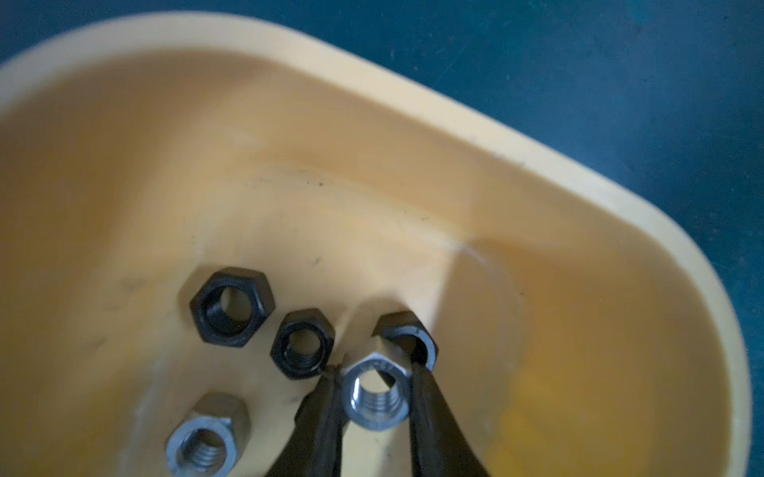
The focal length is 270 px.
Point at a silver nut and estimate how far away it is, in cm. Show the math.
Location: (378, 411)
Edges: (343, 383), (409, 383)
Span in pixels = 409 - 343 = 66 px
Actual span ≈ 2.1 cm
Depth = focal length × actual span / span in pixels = 270 × 2.1 / 66 = 8.6 cm
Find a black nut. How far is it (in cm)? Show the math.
Location: (221, 330)
Edges: (204, 283), (258, 328)
Span in pixels = √((258 - 204)² + (328 - 283)²) = 70 px
Actual span ≈ 2.3 cm
Depth = focal length × actual span / span in pixels = 270 × 2.3 / 70 = 8.9 cm
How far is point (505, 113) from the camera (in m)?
0.117
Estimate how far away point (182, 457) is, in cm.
9.6
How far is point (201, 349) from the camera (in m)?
0.103
